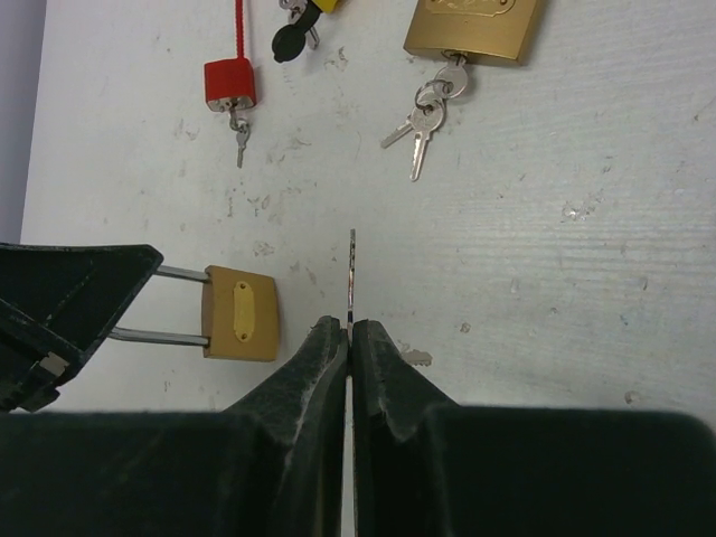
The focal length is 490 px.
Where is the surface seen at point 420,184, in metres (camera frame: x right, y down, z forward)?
(0.034, -0.046, 0.264)

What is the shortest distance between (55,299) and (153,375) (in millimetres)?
202

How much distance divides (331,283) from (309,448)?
23.5 cm

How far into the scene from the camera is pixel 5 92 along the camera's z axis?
0.63 metres

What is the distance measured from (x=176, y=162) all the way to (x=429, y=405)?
388mm

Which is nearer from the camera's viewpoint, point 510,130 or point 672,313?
point 672,313

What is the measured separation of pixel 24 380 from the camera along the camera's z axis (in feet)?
0.62

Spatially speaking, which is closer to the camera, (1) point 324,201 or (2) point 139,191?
(1) point 324,201

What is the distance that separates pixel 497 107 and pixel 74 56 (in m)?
0.54

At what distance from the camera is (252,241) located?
34.5 centimetres

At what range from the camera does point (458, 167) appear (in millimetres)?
251

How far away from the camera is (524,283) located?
0.23 m

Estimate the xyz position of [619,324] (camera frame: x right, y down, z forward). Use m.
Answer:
(0.109, 0.023, 0.201)

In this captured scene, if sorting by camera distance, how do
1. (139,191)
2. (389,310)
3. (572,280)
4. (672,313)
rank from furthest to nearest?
1. (139,191)
2. (389,310)
3. (572,280)
4. (672,313)

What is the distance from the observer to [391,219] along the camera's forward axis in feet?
0.90

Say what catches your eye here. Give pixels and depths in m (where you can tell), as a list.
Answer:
- small brass padlock [242,312]: 0.302 m
- key [350,269]

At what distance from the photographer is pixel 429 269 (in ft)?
0.84

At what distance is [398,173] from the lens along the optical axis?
273mm
